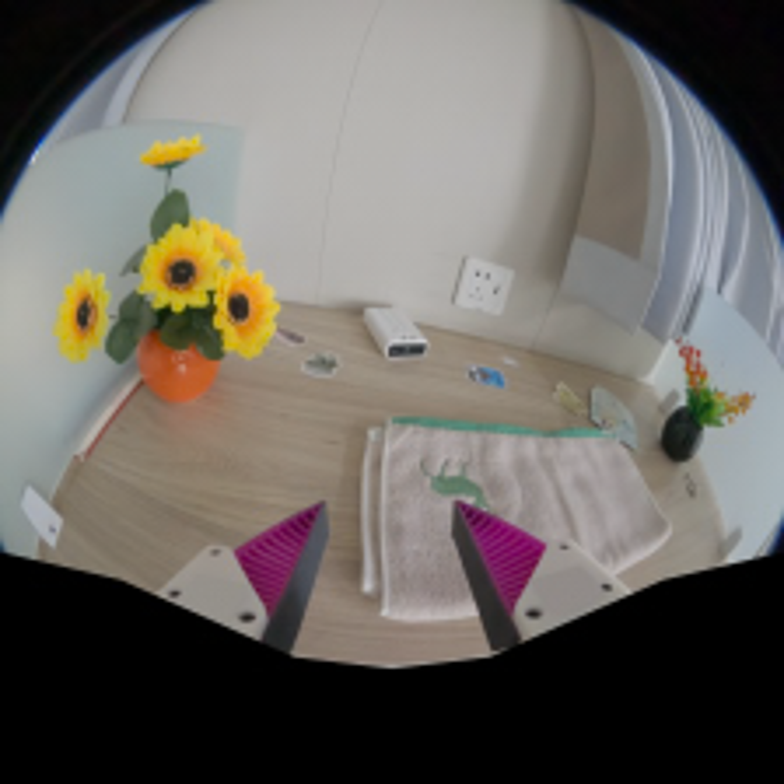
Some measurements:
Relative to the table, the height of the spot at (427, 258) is 11.8 cm.
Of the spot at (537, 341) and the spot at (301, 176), the spot at (301, 176) is higher.
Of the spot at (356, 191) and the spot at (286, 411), the spot at (356, 191) is higher.
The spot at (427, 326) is 0.0 cm above the table.
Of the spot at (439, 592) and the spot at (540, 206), the spot at (439, 592) is lower.
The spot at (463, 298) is 6.6 cm above the table.
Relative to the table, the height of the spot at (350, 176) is 23.3 cm.
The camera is 23.1 cm above the table.
